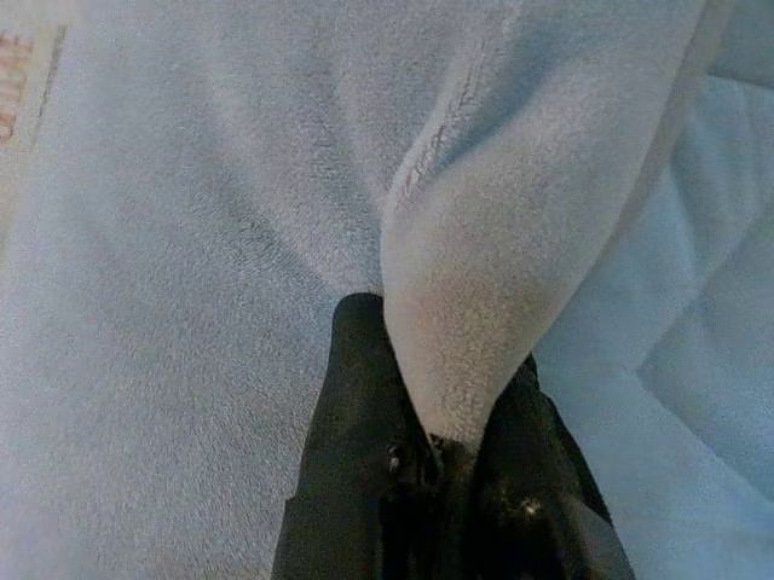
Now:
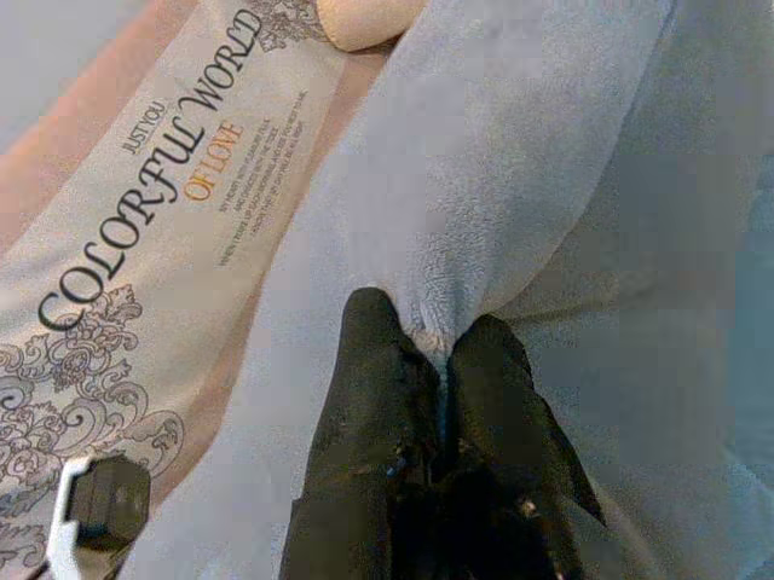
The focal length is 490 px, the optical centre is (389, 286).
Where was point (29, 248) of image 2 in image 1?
out of view
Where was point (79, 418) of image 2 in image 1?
out of view
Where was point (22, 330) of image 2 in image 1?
out of view
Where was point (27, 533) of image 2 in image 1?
out of view
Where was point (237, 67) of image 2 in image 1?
out of view
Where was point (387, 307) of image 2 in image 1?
on the gripper
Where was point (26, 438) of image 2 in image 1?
out of view
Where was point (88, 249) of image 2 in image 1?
out of view
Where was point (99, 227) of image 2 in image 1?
out of view
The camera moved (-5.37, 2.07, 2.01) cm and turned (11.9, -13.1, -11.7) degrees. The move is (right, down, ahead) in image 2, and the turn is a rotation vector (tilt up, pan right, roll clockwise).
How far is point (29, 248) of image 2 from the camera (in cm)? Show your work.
In image 1: out of view, so can't triangulate
Depth by eye: about 65.0 cm
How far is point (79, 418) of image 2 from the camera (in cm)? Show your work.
In image 1: out of view, so can't triangulate
Depth by eye: about 60.2 cm
